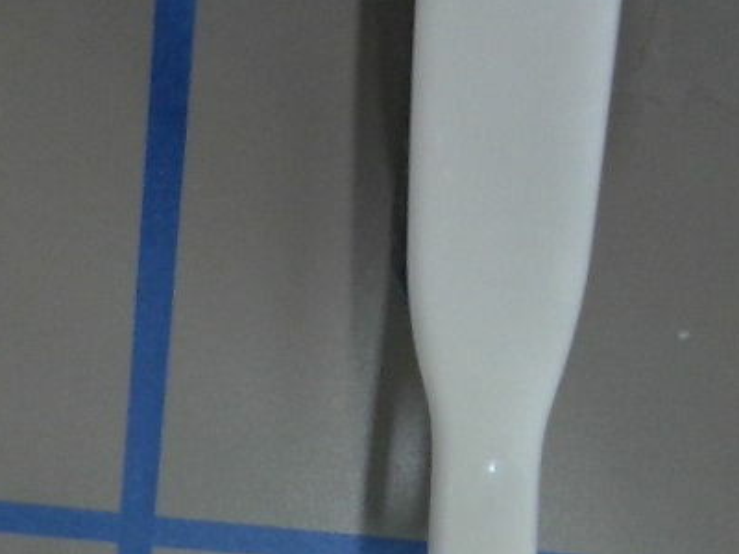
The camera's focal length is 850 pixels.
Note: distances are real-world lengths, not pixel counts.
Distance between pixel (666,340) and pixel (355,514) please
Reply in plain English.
The straight-line distance between pixel (666,340) and pixel (355,514) is 101 mm.
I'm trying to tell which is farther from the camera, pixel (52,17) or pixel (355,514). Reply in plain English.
Between pixel (52,17) and pixel (355,514), the greater distance from the camera belongs to pixel (355,514).
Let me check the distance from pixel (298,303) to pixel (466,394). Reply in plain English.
A string stretched from pixel (298,303) to pixel (466,394) would measure 62 mm.
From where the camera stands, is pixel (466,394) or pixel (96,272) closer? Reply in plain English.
In this photo, of pixel (466,394) and pixel (96,272), the one closer to the camera is pixel (466,394).
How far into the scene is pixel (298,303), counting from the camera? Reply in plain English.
The distance between the lens and pixel (298,303) is 231 mm.
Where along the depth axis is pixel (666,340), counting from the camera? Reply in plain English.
From the viewpoint of this photo, pixel (666,340) is 239 mm away.
